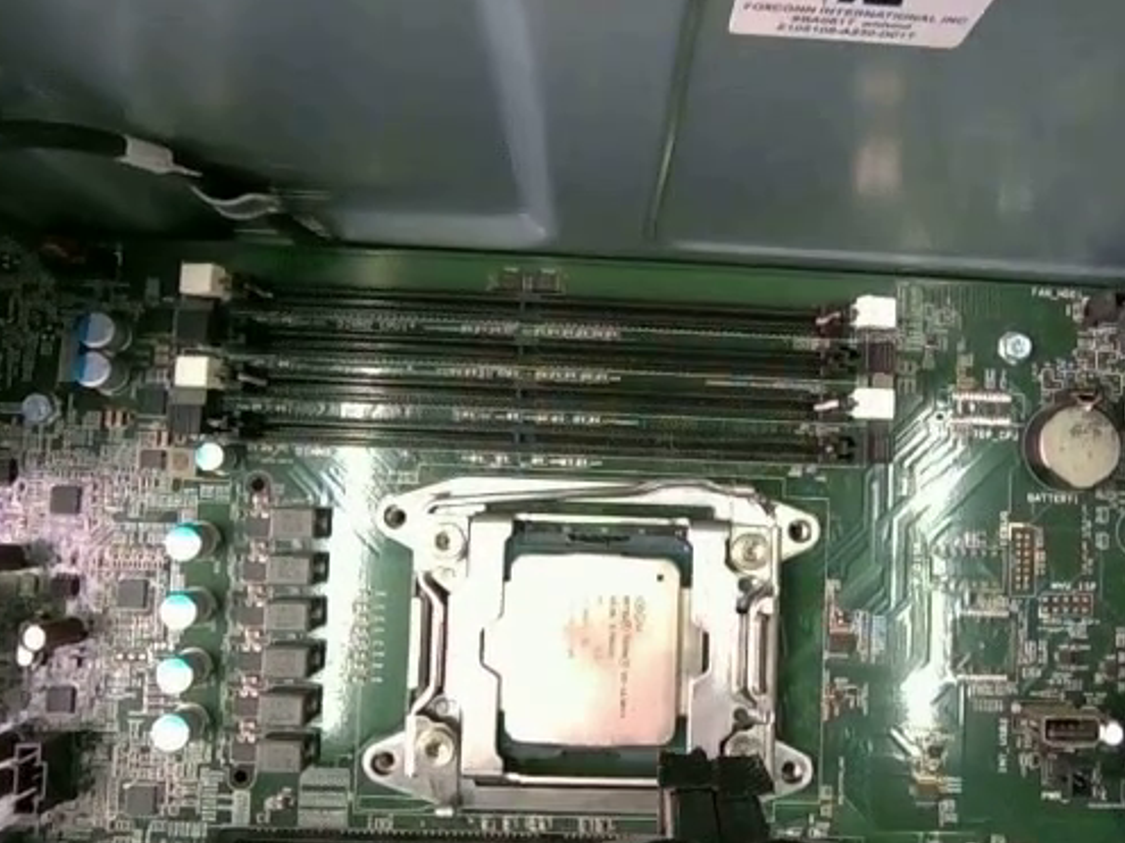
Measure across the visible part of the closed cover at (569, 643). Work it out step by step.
True span ≈ 8.2 cm
Edge pixels: (413, 639), (776, 649)
Span in the image = sqrt((776 - 413)^2 + (649 - 639)^2) = 363 px
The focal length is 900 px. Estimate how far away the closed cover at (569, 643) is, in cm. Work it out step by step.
Depth = focal length * true span / span in the image = 900 * 8.2 / 363 = 20.3 cm
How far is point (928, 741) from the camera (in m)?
0.212
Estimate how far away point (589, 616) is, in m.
0.201
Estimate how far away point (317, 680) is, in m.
0.204
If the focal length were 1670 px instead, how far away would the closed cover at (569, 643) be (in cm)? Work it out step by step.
Depth = focal length * true span / span in the image = 1670 * 8.2 / 363 = 37.7 cm
